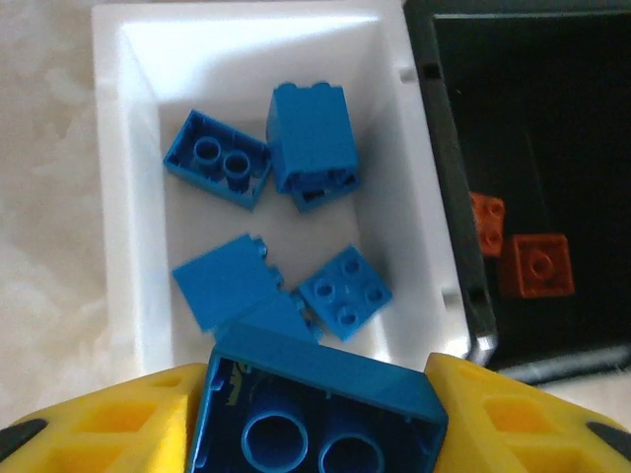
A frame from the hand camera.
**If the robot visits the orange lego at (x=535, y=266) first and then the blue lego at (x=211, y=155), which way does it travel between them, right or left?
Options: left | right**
left

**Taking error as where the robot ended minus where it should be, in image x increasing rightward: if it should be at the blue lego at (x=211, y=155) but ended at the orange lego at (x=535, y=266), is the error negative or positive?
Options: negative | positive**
positive

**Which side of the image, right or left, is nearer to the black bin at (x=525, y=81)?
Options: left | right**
right

